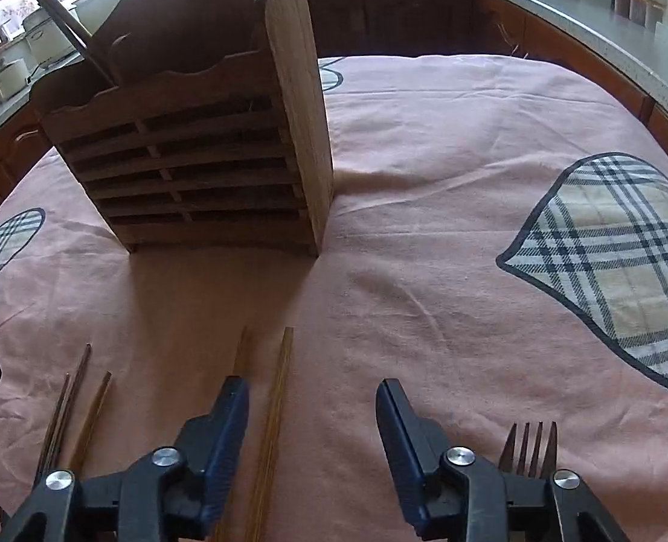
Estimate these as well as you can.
The distance between the lens and the surface at (482, 43) is 938 millimetres.
Looking at the surface at (542, 26) and the surface at (38, 299), the camera sits closer to the surface at (38, 299).
The surface at (579, 73) is at a depth of 459 millimetres.
The estimated depth of the surface at (519, 509) from the camera is 63 millimetres.
The camera is separated from the surface at (131, 436) by 147 millimetres.
